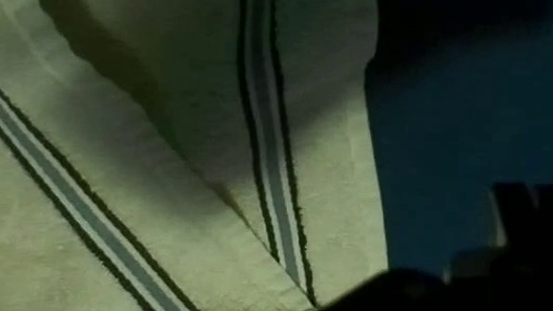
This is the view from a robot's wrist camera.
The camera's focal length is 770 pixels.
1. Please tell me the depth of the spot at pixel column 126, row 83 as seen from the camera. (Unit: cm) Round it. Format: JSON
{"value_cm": 32}
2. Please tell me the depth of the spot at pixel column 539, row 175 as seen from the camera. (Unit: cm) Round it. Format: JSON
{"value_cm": 34}
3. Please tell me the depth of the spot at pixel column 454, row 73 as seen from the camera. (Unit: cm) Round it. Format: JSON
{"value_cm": 32}
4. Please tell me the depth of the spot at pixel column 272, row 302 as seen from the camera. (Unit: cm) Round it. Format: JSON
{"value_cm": 35}
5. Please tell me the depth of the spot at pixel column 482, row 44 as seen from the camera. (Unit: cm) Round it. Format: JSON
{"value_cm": 31}
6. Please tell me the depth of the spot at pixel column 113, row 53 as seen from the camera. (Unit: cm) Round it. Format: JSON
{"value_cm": 31}
